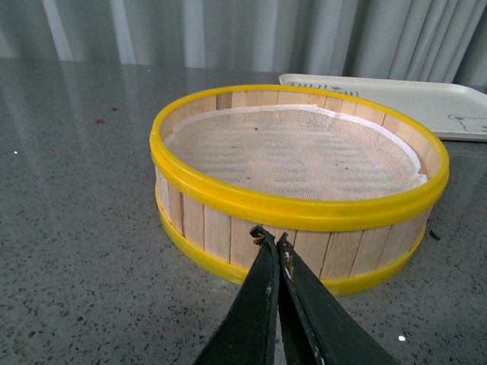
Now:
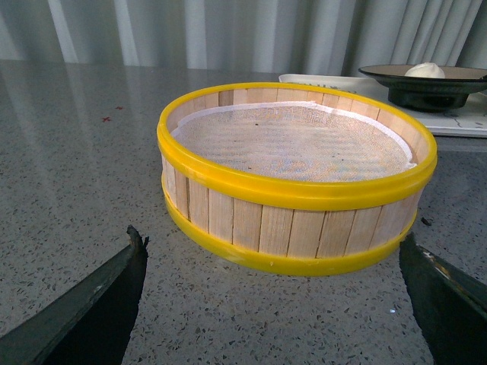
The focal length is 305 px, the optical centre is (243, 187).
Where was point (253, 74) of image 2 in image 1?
[252, 74]
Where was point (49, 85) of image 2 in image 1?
[43, 85]
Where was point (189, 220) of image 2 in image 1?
[184, 236]
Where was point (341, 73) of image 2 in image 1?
[343, 73]
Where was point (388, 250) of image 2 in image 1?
[396, 268]
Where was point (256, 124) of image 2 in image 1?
[256, 128]
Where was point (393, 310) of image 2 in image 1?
[402, 337]
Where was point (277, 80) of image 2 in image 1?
[277, 82]
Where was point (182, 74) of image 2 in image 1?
[180, 73]
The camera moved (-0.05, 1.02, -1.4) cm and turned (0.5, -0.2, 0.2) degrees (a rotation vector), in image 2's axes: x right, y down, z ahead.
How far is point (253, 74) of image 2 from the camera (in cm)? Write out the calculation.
In image 1: (252, 74)
Lens distortion: small
Without the rotation = (252, 74) rotated by (-0.5, 0.2, -0.2) degrees = (253, 77)
Disparity in y = 77 - 74 = 3 px, too small to triangulate
Depth by eye ≈ 68.8 cm
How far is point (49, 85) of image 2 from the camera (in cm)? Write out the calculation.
In image 1: (43, 85)
Lens distortion: small
Without the rotation = (43, 85) rotated by (-0.5, 0.2, -0.2) degrees = (45, 89)
Disparity in x = 45 - 49 = -4 px, too small to triangulate
Depth by eye ≈ 53.6 cm
